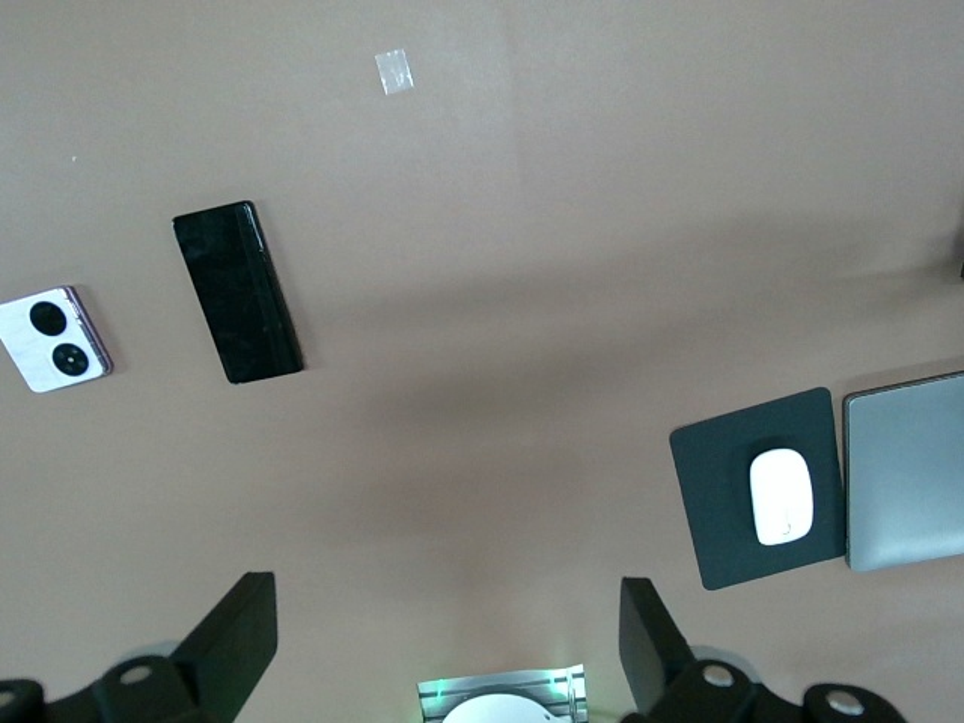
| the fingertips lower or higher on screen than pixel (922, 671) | higher |
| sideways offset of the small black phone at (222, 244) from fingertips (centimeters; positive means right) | -22.0 |
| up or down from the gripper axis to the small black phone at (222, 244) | up |
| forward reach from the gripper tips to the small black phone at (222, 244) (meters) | 0.354 |
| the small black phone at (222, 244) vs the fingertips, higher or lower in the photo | higher |
